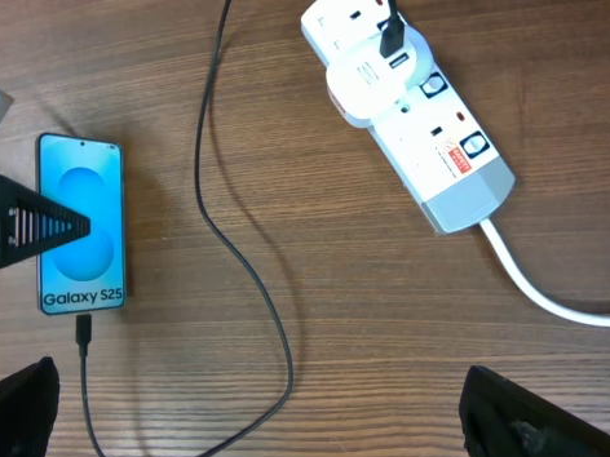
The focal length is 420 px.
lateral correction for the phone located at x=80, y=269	left
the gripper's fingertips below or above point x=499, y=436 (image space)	above
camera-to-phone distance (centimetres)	35
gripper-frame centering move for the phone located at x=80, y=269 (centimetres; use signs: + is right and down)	[-15, 10]
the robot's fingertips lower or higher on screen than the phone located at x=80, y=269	lower
